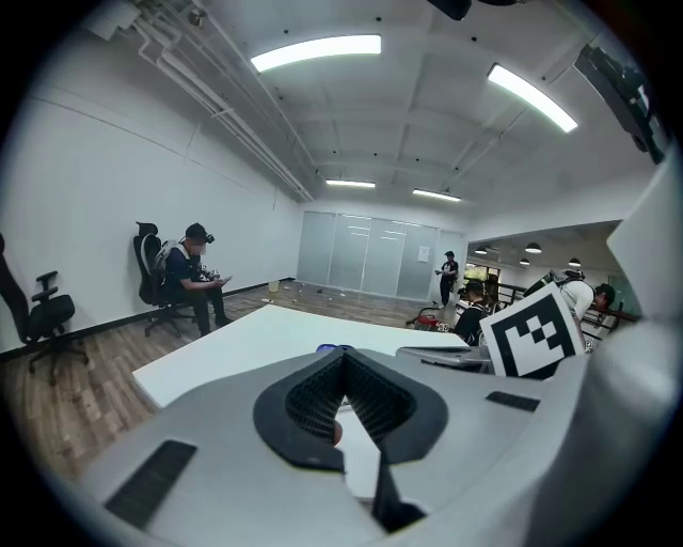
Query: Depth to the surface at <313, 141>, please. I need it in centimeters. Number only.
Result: 312.6
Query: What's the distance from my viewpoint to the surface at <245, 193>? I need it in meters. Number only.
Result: 2.621
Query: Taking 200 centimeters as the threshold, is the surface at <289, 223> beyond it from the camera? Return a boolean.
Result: true
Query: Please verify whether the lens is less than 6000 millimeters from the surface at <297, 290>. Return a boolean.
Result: true
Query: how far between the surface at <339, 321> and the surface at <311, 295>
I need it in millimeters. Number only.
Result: 3023
